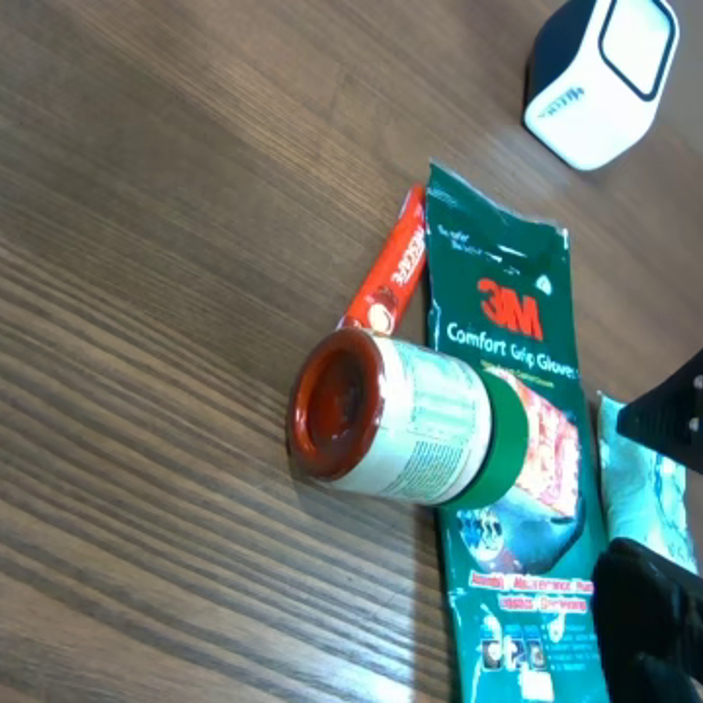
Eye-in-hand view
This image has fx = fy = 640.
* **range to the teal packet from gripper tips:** 274 mm.
